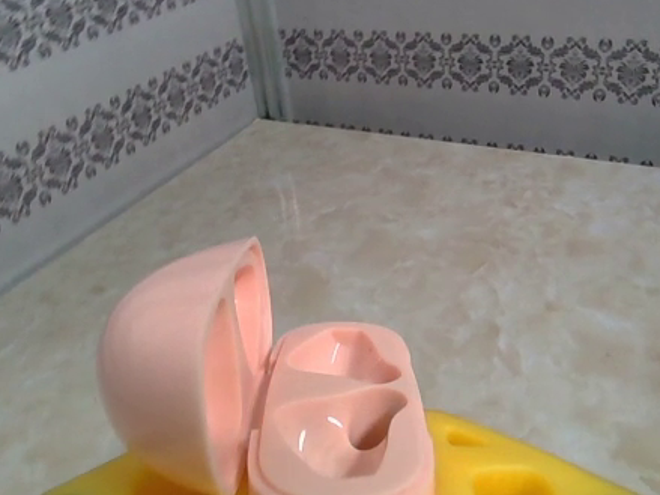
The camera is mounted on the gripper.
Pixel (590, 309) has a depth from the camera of 17.0 in.
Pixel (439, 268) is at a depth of 19.5 in.
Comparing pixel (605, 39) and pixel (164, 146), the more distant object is pixel (164, 146).
